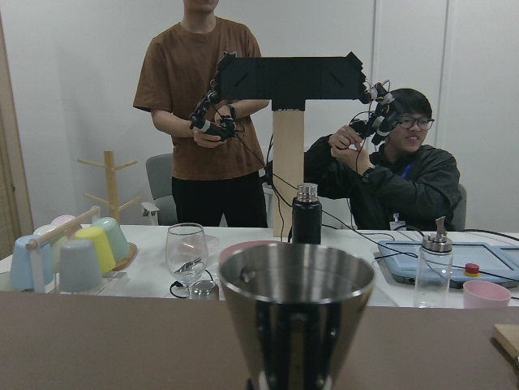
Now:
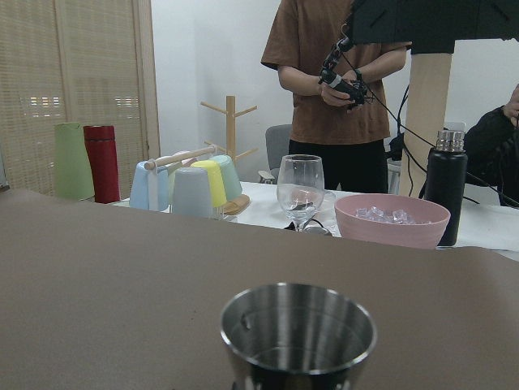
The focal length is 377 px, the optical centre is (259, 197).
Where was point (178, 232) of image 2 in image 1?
[73, 318]
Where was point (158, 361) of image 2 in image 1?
out of view
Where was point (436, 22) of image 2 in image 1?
[290, 84]
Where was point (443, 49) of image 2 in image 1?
[296, 106]
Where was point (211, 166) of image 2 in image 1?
[97, 234]
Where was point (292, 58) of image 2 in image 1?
[163, 102]
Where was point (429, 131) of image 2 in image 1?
[291, 176]
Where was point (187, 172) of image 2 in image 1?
[73, 248]
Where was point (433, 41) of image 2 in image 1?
[288, 100]
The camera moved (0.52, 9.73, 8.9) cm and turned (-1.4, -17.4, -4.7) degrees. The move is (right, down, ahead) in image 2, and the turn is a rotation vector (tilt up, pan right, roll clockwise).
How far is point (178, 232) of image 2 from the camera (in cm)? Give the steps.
In image 1: (73, 318)
Lens distortion: small
Without the rotation = (73, 318) rotated by (1.4, 17.4, 4.7) degrees = (193, 287)
Disparity in y = 287 - 232 = 55 px
Pixels from centre = 287 - 197 = 90 px
Depth = (focal length · move down - pixels from centre · move ahead) / disparity = (377 · 9.73 - 90 · 8.9) / 55 = (3668.21 - 801) / 55 = 2867.21 / 55 = 52.1 cm
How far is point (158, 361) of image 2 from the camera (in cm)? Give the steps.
In image 1: out of view, so can't triangulate
Estimated depth ≈ 26.9 cm
